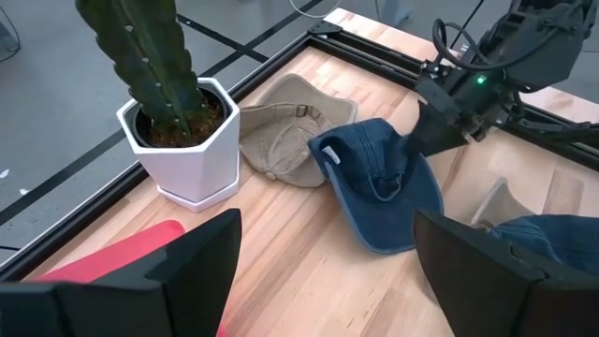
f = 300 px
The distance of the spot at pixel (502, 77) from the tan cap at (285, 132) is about 31.8 centimeters.
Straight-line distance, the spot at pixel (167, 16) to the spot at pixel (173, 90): 7.4 centimeters.
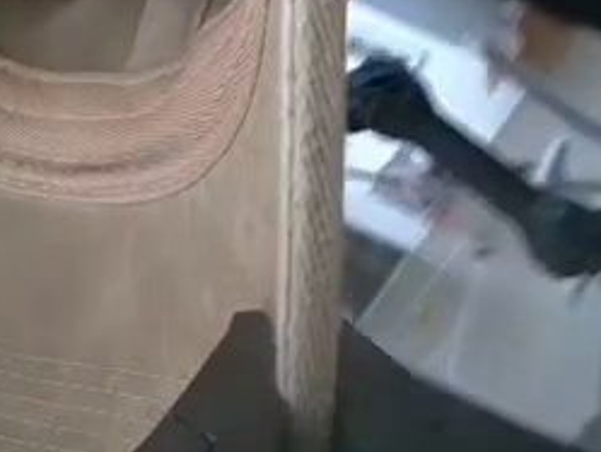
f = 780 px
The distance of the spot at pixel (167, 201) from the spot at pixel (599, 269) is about 78.3 centimeters.
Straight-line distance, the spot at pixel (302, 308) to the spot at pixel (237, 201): 6.7 centimeters.
